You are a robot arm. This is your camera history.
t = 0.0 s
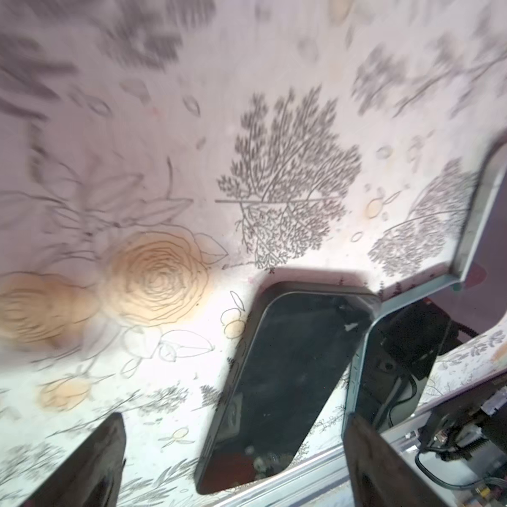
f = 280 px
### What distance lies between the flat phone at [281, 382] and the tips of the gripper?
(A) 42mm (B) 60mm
B

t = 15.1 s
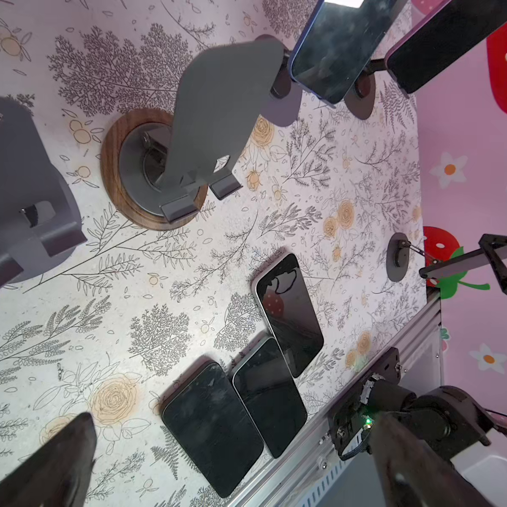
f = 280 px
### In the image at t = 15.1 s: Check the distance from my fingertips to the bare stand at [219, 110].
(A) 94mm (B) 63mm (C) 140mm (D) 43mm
C

